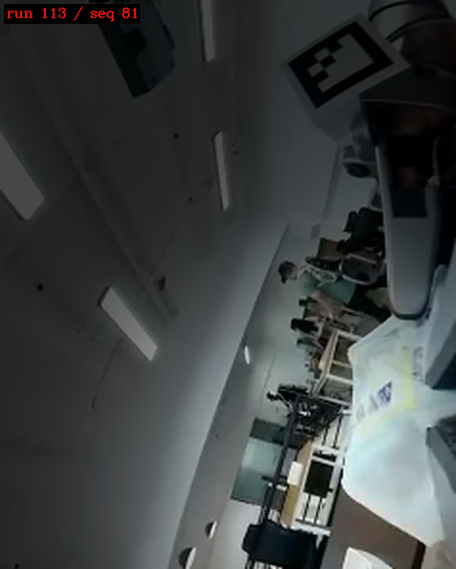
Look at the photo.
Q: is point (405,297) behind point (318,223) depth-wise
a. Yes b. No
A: b.
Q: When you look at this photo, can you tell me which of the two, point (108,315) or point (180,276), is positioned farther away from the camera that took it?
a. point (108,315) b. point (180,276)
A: b.
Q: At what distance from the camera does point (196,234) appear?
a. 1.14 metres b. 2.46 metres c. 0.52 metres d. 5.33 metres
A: d.
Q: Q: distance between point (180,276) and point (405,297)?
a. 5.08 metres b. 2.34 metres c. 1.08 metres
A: a.
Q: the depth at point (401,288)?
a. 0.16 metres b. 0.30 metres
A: a.
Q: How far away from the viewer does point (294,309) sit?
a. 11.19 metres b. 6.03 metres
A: b.
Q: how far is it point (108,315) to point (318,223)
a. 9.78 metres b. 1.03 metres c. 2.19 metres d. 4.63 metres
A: d.
